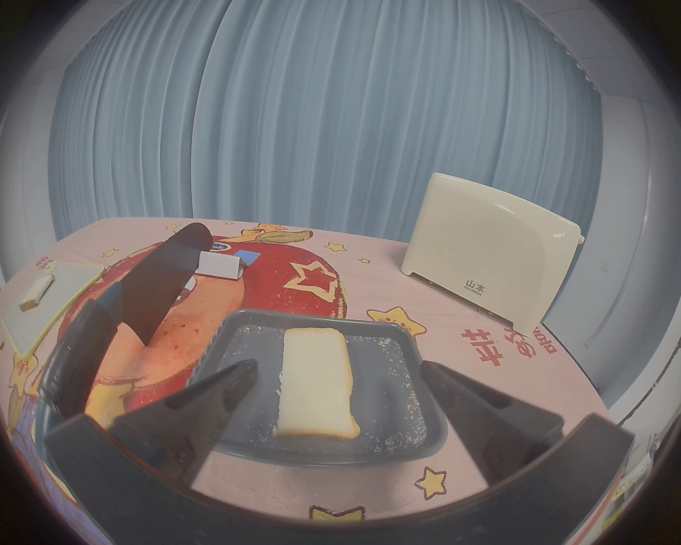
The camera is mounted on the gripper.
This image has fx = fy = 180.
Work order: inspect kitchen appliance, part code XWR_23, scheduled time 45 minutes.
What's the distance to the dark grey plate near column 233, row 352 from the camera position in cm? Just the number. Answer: 11.6
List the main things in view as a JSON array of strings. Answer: ["slice of bread", "dark grey tray", "cream toaster", "table with patterned pink cover", "blue-grey curtain", "black gripper fingers"]
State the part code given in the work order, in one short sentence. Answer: The part code is XWR_23.
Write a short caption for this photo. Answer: Gripper poised over sliced bread
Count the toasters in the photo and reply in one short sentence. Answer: There is one toaster.
